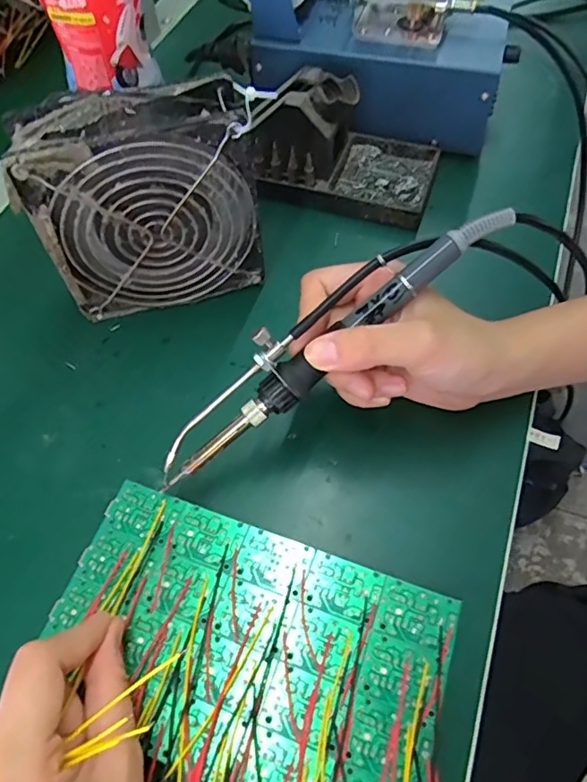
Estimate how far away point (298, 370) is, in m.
0.248
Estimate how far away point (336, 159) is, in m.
0.356
